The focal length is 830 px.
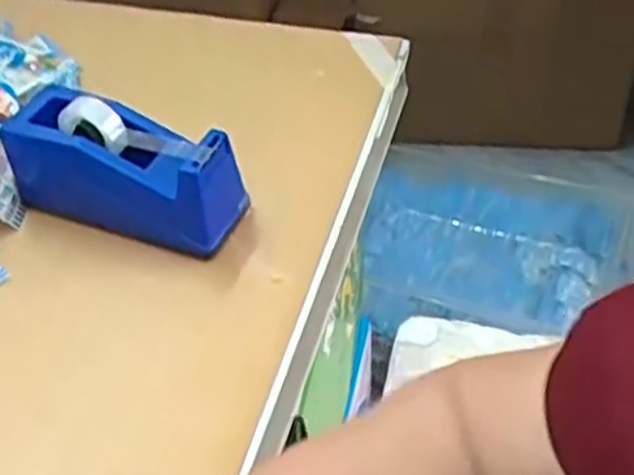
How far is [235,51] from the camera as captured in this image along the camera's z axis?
688 millimetres

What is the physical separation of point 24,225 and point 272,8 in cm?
89.5

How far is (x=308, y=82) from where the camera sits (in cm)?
67.1

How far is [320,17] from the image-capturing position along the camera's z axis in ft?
4.68

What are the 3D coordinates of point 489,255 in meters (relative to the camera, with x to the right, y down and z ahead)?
(0.248, 0.025, 1.192)

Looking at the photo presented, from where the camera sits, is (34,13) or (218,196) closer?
(218,196)

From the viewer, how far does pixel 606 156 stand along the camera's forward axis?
55.82 inches

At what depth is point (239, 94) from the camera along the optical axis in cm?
71.0

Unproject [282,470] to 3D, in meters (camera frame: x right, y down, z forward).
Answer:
(-0.013, 0.087, 0.309)

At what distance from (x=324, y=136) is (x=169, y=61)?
0.15 m

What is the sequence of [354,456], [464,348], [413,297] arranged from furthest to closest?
[413,297], [464,348], [354,456]

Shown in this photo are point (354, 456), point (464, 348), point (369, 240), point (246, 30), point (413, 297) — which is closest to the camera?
point (354, 456)

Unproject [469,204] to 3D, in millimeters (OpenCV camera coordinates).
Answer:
(226, -49, 1224)

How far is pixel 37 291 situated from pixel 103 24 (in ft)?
1.00

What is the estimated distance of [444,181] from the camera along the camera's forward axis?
1215 mm

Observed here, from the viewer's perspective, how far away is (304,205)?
0.76 m

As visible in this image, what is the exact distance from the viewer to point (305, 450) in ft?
1.04

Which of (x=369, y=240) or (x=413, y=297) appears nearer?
(x=413, y=297)

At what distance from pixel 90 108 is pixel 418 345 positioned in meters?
0.52

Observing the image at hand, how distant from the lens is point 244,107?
0.72 m

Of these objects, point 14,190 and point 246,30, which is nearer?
point 14,190

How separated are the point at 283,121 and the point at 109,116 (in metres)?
0.22

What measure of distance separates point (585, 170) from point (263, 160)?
34.43 inches
